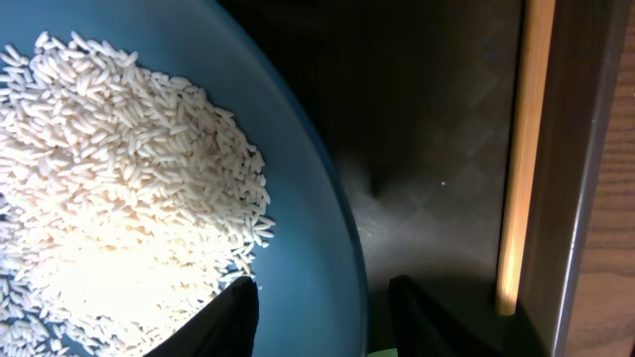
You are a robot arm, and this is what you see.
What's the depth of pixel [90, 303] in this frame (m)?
Pixel [90, 303] sits about 0.127 meters away.
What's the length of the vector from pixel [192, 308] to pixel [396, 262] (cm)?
About 8.3 centimeters.
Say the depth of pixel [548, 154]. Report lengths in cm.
11.6 centimeters.
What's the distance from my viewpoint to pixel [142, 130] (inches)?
Around 4.2 inches.
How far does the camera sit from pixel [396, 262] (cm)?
12.8 centimeters, roughly.
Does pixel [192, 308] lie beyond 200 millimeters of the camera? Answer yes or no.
no
